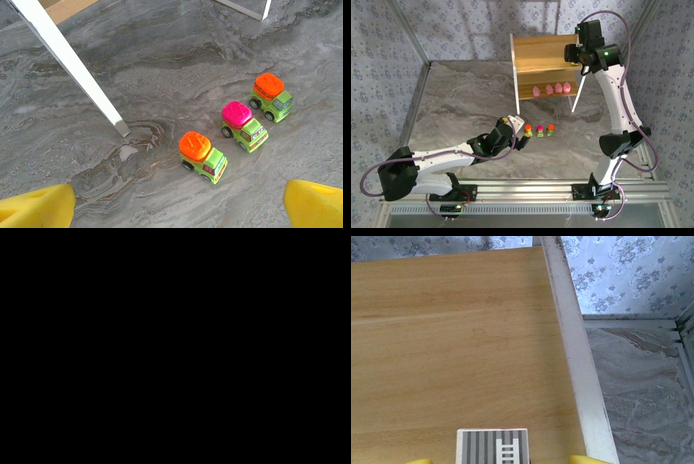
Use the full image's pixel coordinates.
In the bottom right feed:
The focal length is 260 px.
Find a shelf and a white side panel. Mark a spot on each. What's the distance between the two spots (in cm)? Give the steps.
Shelf: at (384, 344), depth ≈ 15.3 cm
White side panel: at (576, 358), depth ≈ 11.8 cm
Difference in the image plane ≈ 10.3 cm
Depth difference = 15.3 - 11.8 = 3.5 cm
Straight-line distance = √(difference in the image plane² + depth difference²) = √(10.3² + 3.5²) = 10.9 cm
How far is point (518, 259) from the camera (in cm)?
17.7
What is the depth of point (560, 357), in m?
0.145
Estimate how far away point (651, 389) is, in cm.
48.5
